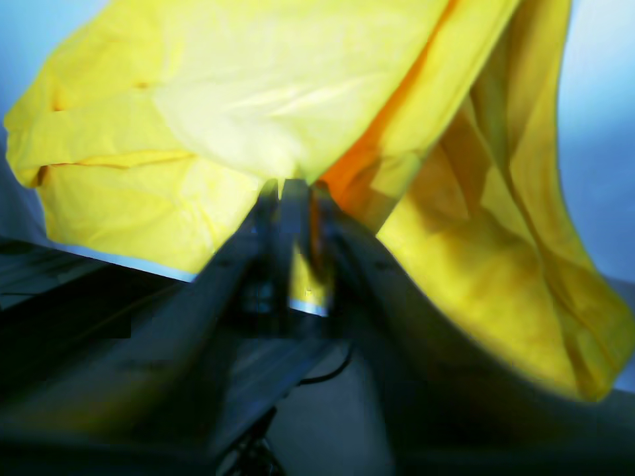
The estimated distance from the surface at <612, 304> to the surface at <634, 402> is 4.4 cm.
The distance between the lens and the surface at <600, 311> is 14.3 cm.
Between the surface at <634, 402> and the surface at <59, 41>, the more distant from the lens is the surface at <59, 41>.
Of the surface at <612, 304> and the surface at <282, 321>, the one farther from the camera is the surface at <612, 304>.
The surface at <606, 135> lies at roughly 13.9 cm from the camera.
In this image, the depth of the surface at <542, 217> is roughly 14.1 cm.
